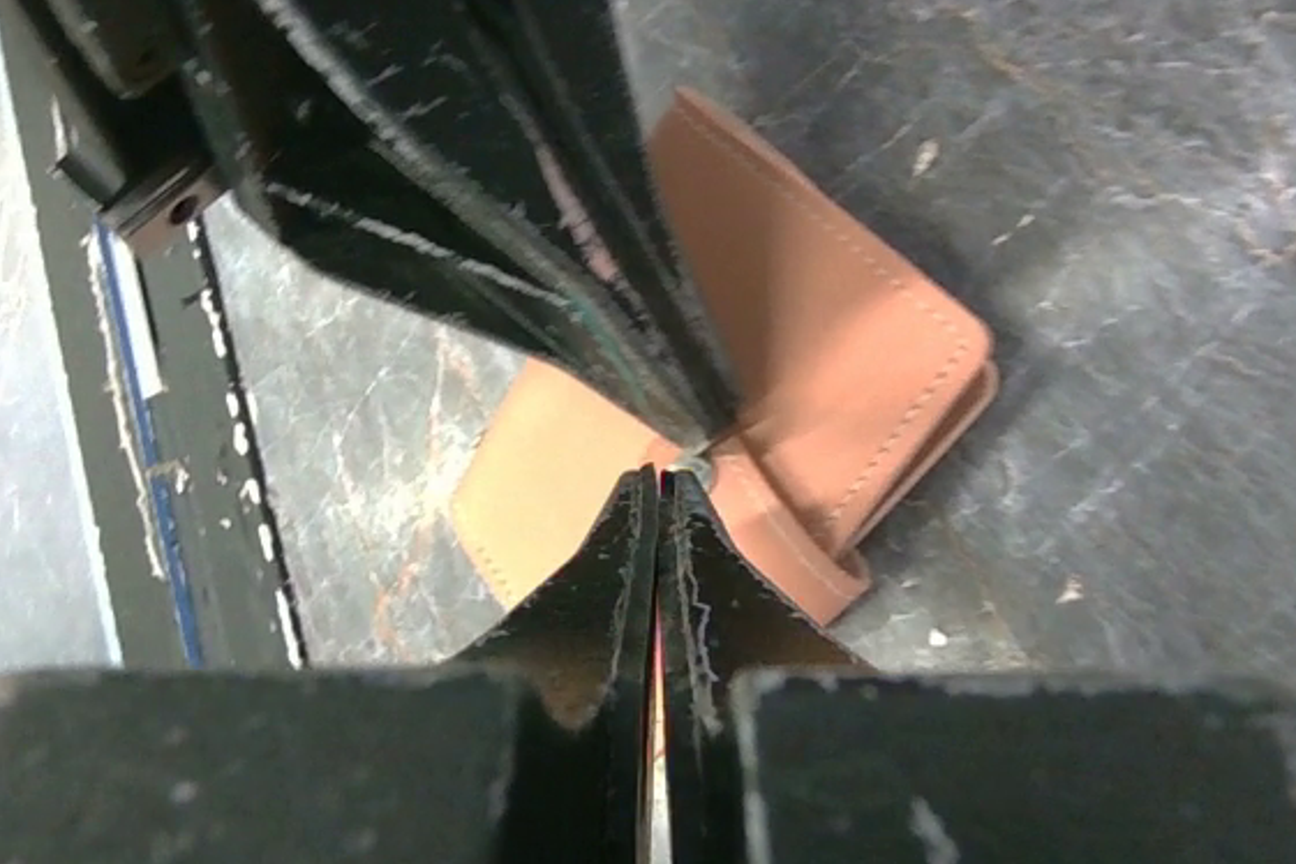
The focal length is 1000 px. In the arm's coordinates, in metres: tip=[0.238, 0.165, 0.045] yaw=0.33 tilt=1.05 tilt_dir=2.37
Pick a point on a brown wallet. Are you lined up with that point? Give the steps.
Brown wallet: at (860, 349)
Going straight down, the gripper lands at: (798, 469)
Offset right in the image ≈ 0.019 m
Offset up in the image ≈ 0.021 m
Image right, in the arm's axes = (cos(yaw), sin(yaw)) = (cos(0.33), sin(0.33)) = (0.946, 0.324)
Image up, in the arm's axes = (-sin(yaw), cos(yaw)) = (-0.324, 0.946)
Move = offset right * image right + offset up * image up = 0.019 * (0.946, 0.324) + 0.021 * (-0.324, 0.946) = (0.011, 0.026) m
Target = tip + move = (0.238, 0.165) + (0.011, 0.026) = (0.249, 0.191) m
Distance to move = sqrt(0.011^2 + 0.026^2) = 0.028 m
Lined up (within 0.02 m)? 0.028 >= 0.02, so no
